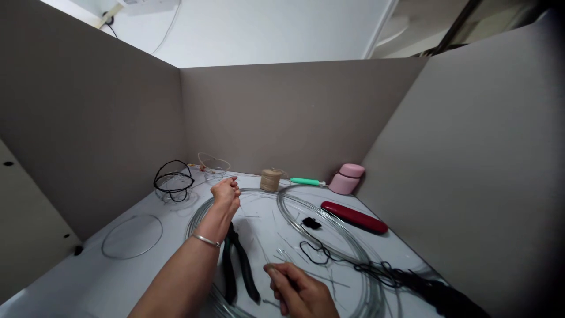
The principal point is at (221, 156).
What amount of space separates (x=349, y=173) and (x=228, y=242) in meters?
0.579

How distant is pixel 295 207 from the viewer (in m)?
0.502

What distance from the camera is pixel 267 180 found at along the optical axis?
1.885ft

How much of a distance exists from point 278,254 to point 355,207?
16.20 inches

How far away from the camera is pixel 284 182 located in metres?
0.671

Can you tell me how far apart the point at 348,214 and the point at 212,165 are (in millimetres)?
558

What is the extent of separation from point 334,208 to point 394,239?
6.11 inches

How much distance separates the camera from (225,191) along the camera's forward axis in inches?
12.46

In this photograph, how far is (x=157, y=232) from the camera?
1.262ft

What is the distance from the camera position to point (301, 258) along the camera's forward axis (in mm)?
329

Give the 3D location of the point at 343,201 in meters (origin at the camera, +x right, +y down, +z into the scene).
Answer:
(0.477, 0.233, 0.547)

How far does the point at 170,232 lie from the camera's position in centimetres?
38.8

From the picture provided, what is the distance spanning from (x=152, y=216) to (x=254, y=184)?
424mm

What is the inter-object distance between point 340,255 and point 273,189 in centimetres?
29.4

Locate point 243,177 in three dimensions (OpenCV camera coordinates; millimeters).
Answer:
(109, 139, 700)

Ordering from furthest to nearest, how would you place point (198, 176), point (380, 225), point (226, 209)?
1. point (198, 176)
2. point (380, 225)
3. point (226, 209)

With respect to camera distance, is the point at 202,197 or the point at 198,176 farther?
the point at 198,176

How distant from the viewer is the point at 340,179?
591 mm

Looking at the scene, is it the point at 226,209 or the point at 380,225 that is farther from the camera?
the point at 380,225

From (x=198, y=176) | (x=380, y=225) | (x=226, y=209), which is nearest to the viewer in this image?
(x=226, y=209)

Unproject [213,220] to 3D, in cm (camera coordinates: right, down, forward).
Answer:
(-1.5, 16.3, 27.2)

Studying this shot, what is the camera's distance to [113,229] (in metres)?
0.384
